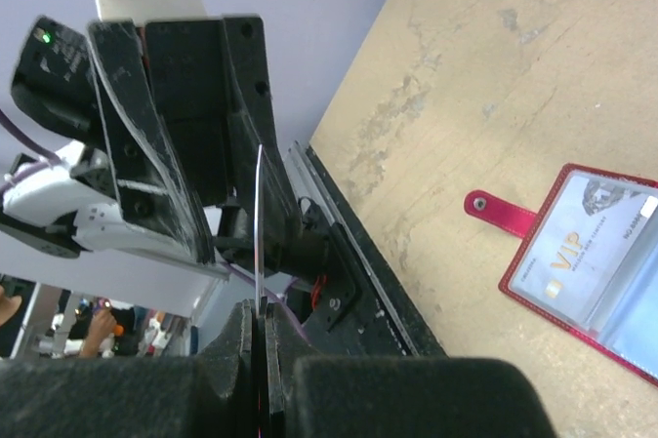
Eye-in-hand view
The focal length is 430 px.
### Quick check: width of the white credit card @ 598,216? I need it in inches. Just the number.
2.1

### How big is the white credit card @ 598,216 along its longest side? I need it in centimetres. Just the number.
9.0

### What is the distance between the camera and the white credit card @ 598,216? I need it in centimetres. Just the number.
26.5

